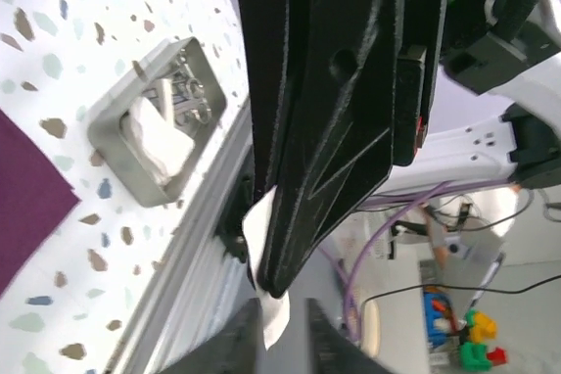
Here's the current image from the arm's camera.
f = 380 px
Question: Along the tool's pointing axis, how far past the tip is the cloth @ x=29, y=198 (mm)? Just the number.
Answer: 100

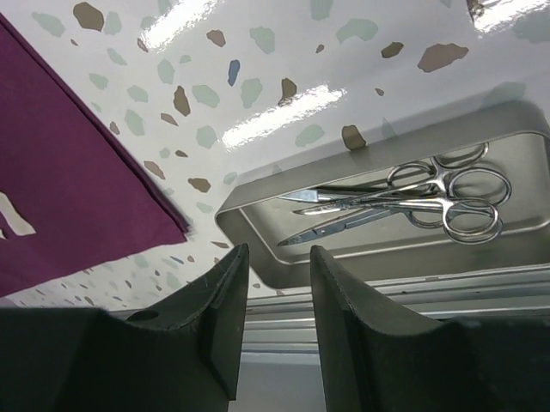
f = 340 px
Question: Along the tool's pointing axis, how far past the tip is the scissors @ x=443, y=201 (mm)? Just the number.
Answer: 54

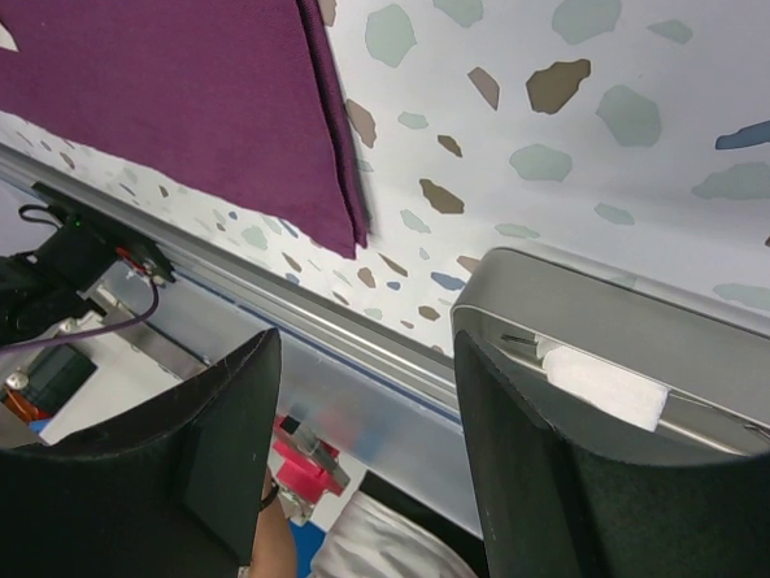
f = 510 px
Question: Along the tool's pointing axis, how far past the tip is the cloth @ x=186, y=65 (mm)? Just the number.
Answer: 121

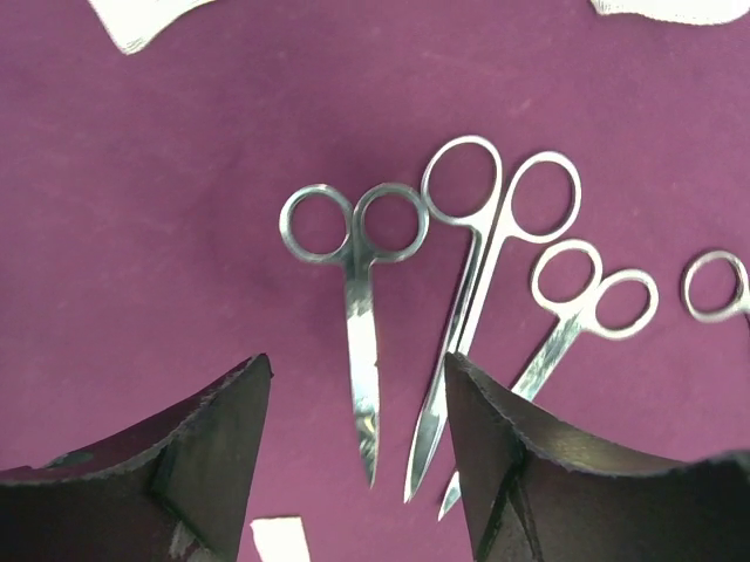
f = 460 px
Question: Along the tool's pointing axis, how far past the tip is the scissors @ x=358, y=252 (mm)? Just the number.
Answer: 42

